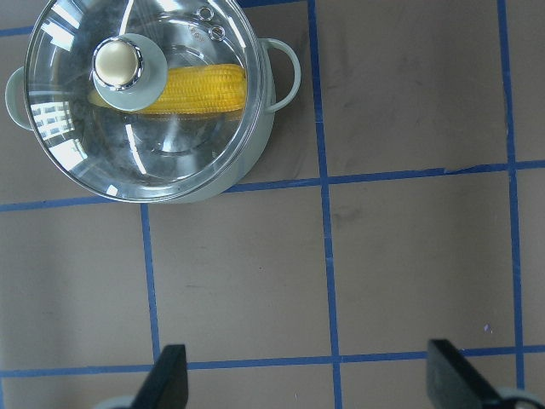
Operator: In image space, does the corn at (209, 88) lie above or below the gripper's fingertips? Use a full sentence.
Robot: In the photo, the corn at (209, 88) is above the gripper's fingertips.
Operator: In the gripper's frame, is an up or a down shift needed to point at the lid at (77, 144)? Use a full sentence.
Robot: To aim directly at the lid at (77, 144), the end effector must shift, in its own frame, up.
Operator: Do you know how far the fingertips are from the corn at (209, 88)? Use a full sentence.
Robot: The Euclidean distance from the gripper fingertips to the corn at (209, 88) is 33.2 centimeters.
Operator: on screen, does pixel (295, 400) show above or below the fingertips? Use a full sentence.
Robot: Pixel (295, 400) appears below the fingertips in the image.
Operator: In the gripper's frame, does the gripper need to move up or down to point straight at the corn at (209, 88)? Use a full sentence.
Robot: In the tool frame, the vertical direction toward the corn at (209, 88) is up.
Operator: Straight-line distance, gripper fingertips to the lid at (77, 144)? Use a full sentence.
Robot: The straight-line distance between the gripper tips and the lid at (77, 144) is 36.3 centimeters.
